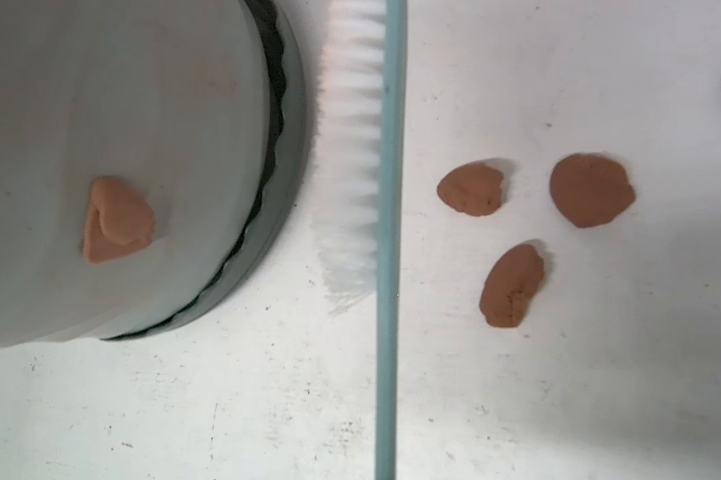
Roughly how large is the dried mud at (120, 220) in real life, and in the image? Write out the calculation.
True span ≈ 2.8 cm
Edges: (117, 258), (124, 183)
Span in the image = √((124 - 117)² + (258 - 183)²) = 75 px
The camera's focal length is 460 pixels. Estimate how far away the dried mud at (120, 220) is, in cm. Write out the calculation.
Distance from the camera = focal length · true span / span in the image = 460 · 2.8 / 75 = 17.2 cm
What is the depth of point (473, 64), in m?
0.202
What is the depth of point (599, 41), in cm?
18.0
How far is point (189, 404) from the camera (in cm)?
24.8
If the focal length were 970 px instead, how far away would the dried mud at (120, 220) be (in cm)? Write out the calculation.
Distance from the camera = focal length · true span / span in the image = 970 · 2.8 / 75 = 36.2 cm
